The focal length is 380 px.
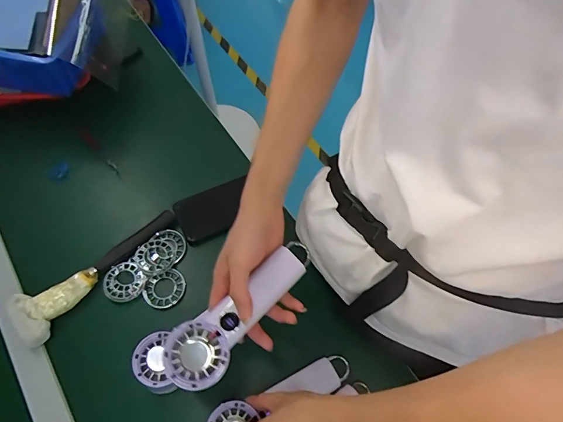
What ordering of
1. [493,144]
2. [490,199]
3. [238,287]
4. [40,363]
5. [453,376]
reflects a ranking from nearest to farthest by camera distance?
[493,144], [490,199], [453,376], [238,287], [40,363]

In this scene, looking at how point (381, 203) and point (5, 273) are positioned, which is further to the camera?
point (5, 273)

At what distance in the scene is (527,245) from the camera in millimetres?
262

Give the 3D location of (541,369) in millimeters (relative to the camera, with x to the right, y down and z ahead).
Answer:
(170, 104, 251)

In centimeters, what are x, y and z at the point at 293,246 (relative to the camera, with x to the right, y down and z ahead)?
(1.4, 4.2, 45.2)

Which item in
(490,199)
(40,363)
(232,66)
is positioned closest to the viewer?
(490,199)

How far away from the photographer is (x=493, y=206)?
10.11 inches

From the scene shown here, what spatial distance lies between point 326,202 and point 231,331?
0.17m

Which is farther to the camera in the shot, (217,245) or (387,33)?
(217,245)

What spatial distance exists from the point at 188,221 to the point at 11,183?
0.35 meters

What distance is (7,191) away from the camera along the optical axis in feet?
2.22

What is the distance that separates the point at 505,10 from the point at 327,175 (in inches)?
10.30

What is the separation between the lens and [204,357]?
0.37 metres

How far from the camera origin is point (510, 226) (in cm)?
25.9

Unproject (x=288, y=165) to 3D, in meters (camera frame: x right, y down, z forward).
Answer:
(0.008, -0.052, 0.433)

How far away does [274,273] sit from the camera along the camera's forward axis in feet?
1.39

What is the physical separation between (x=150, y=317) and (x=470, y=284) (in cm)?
44.7

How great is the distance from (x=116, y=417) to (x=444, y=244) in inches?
19.98

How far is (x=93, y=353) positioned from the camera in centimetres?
54.0

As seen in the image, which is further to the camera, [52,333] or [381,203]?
[52,333]

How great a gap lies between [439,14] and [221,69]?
5.832 feet

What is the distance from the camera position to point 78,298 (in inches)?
20.93

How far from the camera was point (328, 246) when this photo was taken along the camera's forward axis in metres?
0.42
